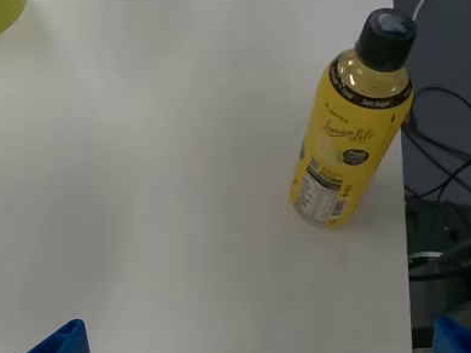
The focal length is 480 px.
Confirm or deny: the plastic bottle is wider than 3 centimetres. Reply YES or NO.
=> YES.
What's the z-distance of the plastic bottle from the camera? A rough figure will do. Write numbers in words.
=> Thirty-one centimetres.
